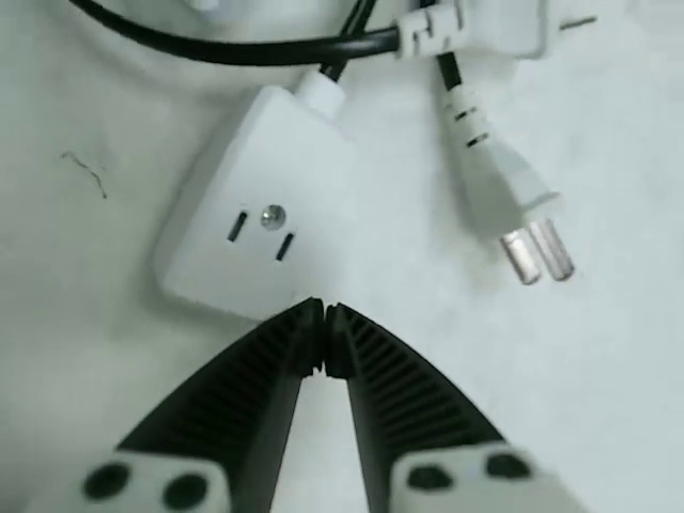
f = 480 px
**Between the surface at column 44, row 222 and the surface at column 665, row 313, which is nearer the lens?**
surface at column 44, row 222

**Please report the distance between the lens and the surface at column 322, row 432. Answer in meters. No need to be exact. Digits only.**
0.14

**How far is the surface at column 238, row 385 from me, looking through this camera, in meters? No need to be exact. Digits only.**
0.10

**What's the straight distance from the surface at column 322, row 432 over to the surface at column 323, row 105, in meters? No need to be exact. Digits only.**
0.09

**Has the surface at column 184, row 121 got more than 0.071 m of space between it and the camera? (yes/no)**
Yes.

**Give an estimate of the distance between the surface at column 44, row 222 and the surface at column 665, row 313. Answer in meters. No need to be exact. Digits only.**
0.17

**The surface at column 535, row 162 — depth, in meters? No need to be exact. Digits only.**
0.13

